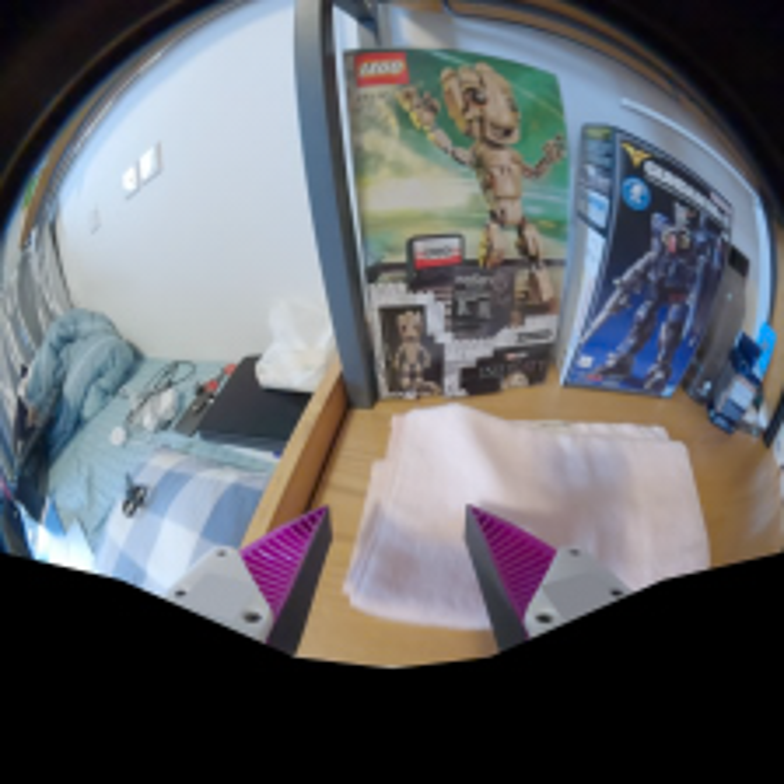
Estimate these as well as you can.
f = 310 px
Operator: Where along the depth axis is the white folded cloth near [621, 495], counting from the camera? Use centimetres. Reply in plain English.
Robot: 21 centimeters or so.
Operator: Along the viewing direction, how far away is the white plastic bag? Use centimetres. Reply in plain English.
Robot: About 50 centimeters from the camera.
